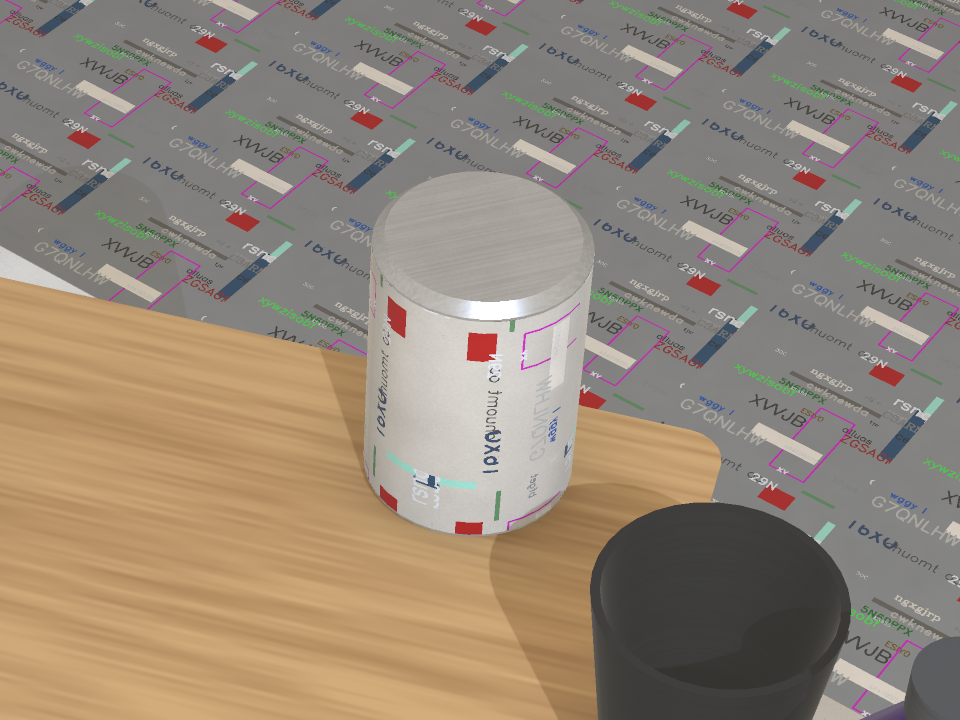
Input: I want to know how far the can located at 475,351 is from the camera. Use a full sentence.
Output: Along the camera's viewing axis, the can located at 475,351 is 0.9 m out.
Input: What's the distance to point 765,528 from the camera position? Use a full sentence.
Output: The distance between the lens and point 765,528 is 0.9 m.
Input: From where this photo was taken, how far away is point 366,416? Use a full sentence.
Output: Point 366,416 is at a depth of 1.0 m.
